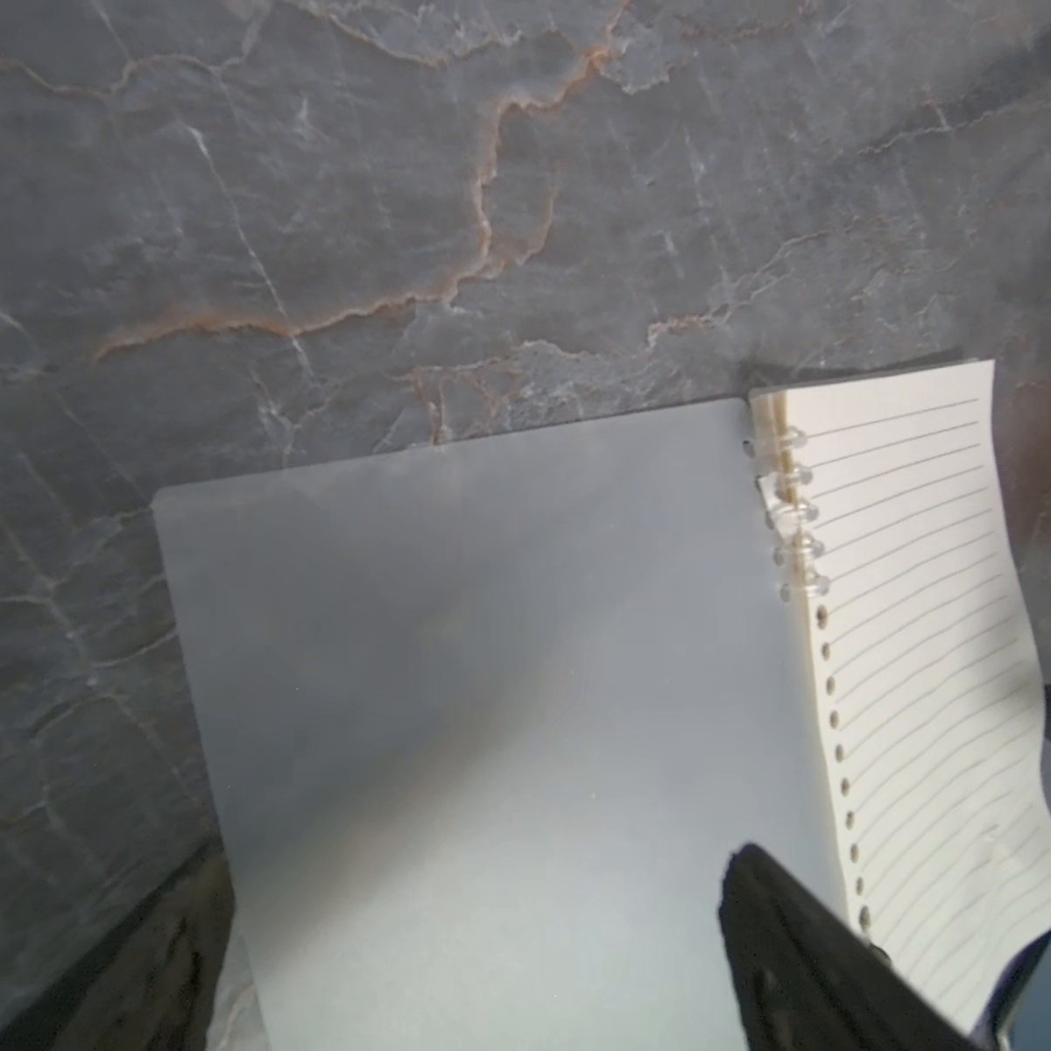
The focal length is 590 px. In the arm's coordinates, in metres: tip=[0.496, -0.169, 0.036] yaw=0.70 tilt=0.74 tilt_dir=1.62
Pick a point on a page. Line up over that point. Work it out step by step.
Page: at (924, 659)
Going straight down, the gripper lands at: (422, 812)
Gap right in the picture ≈ 0.184 m
Gap up in the picture ≈ 0.019 m
Picture right, in the arm's axes = (cos(yaw), sin(yaw)) = (cos(0.70), sin(0.70)) = (0.765, 0.644)
Picture up, in the arm's axes = (-sin(yaw), cos(yaw)) = (-0.644, 0.765)
Move = gap right × picture right + gap up × picture up = 0.184 × (0.765, 0.644) + 0.019 × (-0.644, 0.765) = (0.129, 0.133) m
New position = tip + move = (0.496, -0.169) + (0.129, 0.133) = (0.625, -0.036) m
Distance to move = √(0.129² + 0.133²) = 0.185 m
Lined up before the move (within 0.02 m)? 0.185 ≥ 0.02, so no
